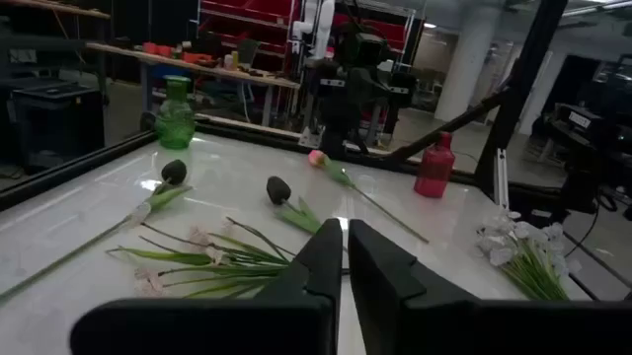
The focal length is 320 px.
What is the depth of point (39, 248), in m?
0.321
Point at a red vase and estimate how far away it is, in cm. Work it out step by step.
Position in the image: (437, 162)
Edges: (426, 195), (447, 133)
Span in pixels = √((447 - 426)² + (195 - 133)²) = 65 px
Actual span ≈ 12.7 cm
Distance = focal length · actual span / span in pixels = 320 · 12.7 / 65 = 62.5 cm
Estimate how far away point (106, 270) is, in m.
0.310
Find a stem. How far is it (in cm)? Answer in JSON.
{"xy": [405, 226], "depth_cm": 51.2}
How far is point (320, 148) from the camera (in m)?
0.758
